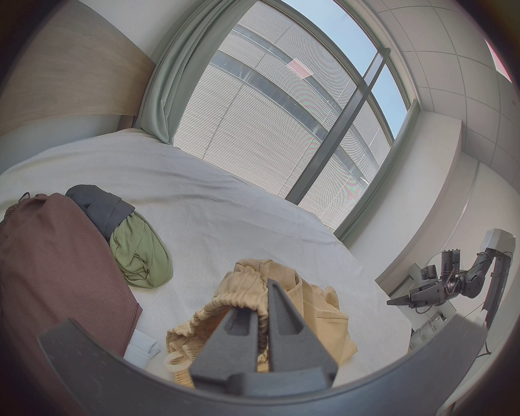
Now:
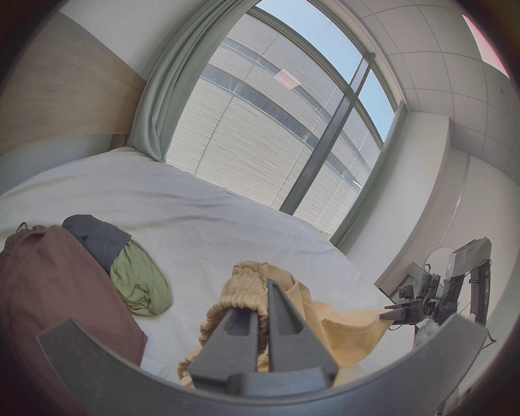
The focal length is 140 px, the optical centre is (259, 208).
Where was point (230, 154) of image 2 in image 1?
[238, 141]
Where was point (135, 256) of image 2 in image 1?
[137, 226]
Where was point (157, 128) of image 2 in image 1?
[165, 111]
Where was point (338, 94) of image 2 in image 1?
[351, 87]
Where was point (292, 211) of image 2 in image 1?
[298, 201]
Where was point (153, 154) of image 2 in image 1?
[161, 136]
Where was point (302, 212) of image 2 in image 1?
[307, 204]
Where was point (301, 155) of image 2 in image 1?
[309, 147]
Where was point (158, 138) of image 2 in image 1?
[166, 120]
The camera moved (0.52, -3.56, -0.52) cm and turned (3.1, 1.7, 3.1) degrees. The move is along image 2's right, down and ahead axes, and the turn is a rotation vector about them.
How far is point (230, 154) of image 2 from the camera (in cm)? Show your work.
Same point in image 1: (238, 141)
Lens distortion: small
Without the rotation = (238, 141) rotated by (-3.1, -1.7, -3.1) degrees = (231, 151)
Shift in y = 151 − 154 = -3 px, too small to triangulate
Estimated depth ≈ 113.8 cm
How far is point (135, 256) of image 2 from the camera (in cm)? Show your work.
Same point in image 1: (137, 226)
Lens distortion: too large to triangulate
Estimated depth ≈ 20.4 cm
